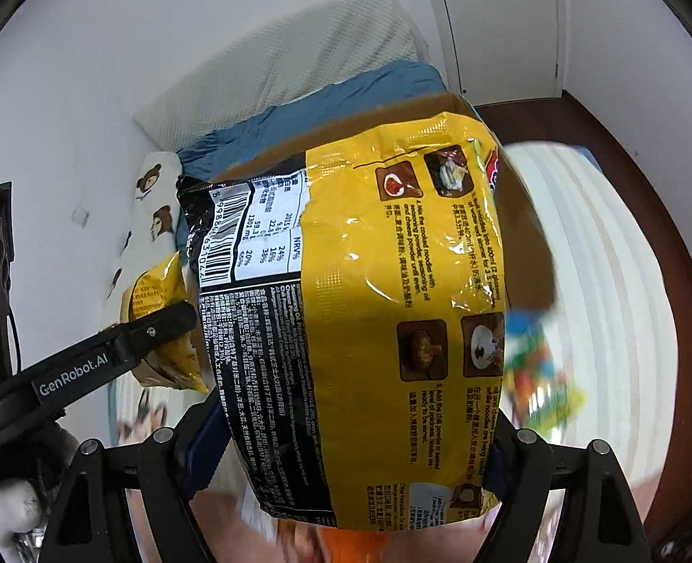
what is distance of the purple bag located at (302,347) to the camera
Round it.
I can't see the purple bag here.
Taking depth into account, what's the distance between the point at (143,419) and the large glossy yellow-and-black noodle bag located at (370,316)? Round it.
About 0.43 metres.
